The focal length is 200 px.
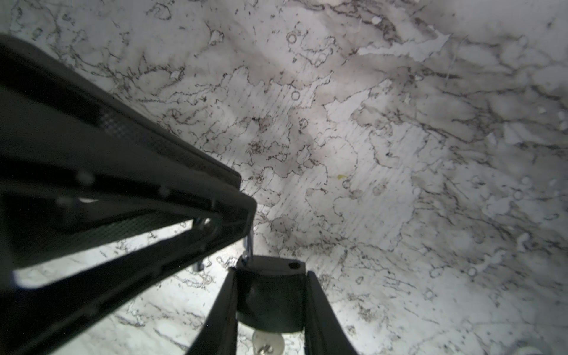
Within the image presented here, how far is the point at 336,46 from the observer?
0.12m

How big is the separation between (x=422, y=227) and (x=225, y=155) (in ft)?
0.41

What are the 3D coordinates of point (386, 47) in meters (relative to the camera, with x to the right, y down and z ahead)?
(0.063, -0.065, 0.112)

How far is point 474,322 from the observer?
0.12 metres

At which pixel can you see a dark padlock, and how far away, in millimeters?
(270, 295), 82 millimeters

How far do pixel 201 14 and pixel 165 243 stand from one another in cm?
12.6

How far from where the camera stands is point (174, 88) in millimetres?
126

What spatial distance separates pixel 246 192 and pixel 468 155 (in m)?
0.13

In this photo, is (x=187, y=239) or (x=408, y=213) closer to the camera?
(x=187, y=239)

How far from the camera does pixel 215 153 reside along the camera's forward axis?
0.13m

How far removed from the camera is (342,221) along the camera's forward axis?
4.73 inches

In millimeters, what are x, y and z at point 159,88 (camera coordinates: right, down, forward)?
(-74, -49, 127)

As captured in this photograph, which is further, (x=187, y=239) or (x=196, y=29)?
(x=196, y=29)

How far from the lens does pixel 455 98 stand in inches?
4.33

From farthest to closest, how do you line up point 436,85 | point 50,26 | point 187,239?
point 50,26, point 436,85, point 187,239

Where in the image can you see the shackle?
(249, 243)

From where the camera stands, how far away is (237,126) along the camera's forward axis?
12.3 cm

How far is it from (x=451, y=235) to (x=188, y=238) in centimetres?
14.0

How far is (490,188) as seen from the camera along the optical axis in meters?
0.11
